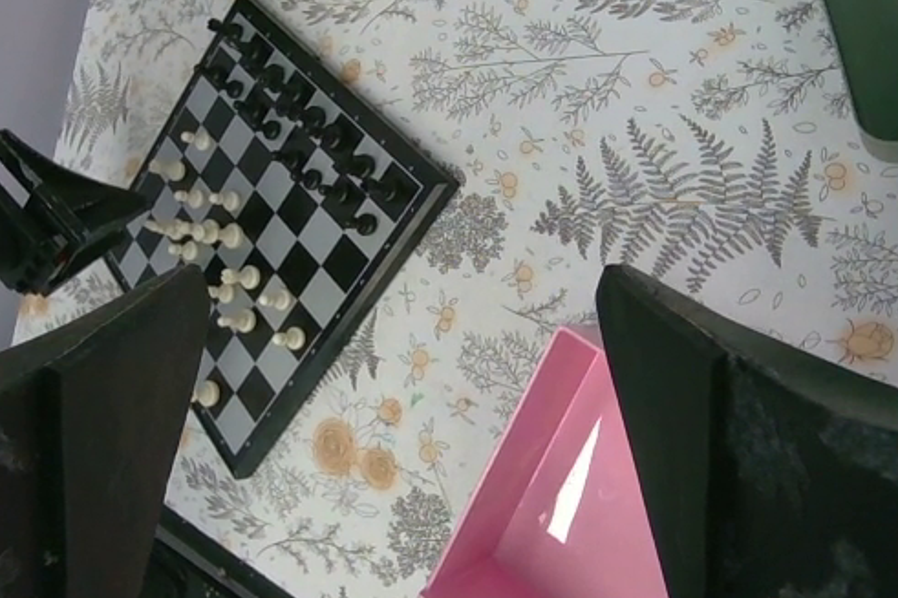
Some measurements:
Given a maximum fingertip travel of 0.2 meters, is the white pawn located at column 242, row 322 within reach of the gripper? Reply YES or NO.
NO
gripper needs to line up with the tiny black chessmen. which way should it move sideways, left or right?
left
Picture the gripper moving 0.19 meters forward the way it points: would its fingertips end up past the tiny black chessmen? Reply YES or NO.
NO
